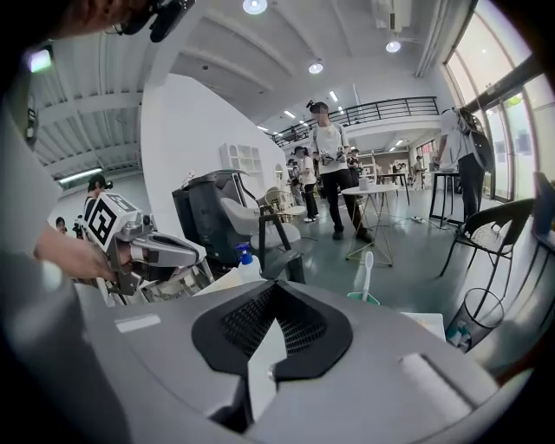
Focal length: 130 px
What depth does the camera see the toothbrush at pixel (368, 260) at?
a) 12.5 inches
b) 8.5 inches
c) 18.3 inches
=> b
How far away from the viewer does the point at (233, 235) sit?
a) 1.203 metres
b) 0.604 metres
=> a
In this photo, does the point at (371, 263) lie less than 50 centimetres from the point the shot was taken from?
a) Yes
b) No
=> a
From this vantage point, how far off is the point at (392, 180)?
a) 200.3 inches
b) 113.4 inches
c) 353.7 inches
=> b
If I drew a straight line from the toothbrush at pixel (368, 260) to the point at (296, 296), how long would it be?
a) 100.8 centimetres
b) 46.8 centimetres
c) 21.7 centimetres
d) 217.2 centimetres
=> c
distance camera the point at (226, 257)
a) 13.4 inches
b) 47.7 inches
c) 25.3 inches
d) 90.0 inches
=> b
